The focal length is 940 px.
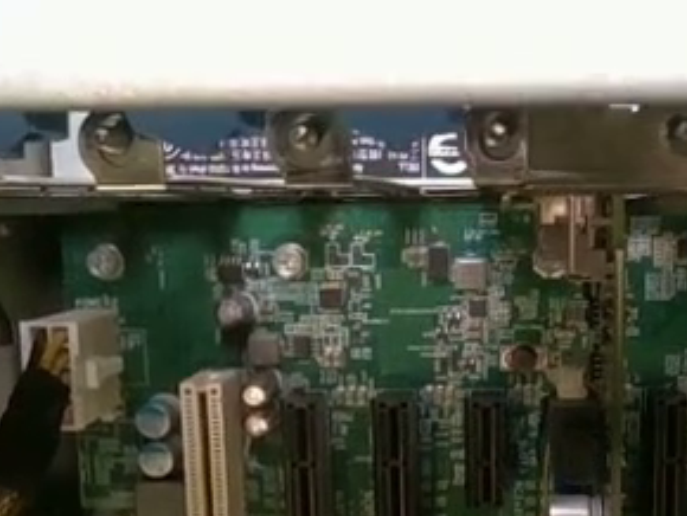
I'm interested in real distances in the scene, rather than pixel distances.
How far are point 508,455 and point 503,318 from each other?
3.2 centimetres

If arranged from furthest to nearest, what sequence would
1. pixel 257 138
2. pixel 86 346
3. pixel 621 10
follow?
1. pixel 86 346
2. pixel 257 138
3. pixel 621 10

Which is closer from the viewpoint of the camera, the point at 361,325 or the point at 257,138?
the point at 257,138

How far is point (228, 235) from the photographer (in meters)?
0.217

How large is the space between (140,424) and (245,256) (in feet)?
0.145

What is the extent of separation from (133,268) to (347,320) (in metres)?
0.049

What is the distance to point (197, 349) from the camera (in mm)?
219

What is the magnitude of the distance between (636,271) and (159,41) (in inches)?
6.41

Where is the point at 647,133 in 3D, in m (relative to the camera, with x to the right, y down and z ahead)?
(0.032, -0.013, 0.097)

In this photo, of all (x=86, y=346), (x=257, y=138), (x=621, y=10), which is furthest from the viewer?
(x=86, y=346)

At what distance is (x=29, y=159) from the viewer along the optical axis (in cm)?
11.1

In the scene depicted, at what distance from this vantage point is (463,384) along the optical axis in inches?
8.30

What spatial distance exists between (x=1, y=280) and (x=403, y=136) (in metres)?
0.144

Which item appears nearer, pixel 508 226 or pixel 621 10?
pixel 621 10

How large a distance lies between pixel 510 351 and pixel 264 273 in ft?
0.191

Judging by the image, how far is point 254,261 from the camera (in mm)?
217

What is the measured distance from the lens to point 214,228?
0.713 feet

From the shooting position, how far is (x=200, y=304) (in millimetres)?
219

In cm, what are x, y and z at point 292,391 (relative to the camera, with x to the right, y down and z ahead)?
(-1.1, 3.1, 21.4)

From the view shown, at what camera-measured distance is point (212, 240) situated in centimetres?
21.8

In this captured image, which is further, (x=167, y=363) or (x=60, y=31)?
(x=167, y=363)

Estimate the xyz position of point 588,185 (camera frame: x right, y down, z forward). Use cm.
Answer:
(2.7, -0.8, 10.0)

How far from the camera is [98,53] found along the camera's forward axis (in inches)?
2.42
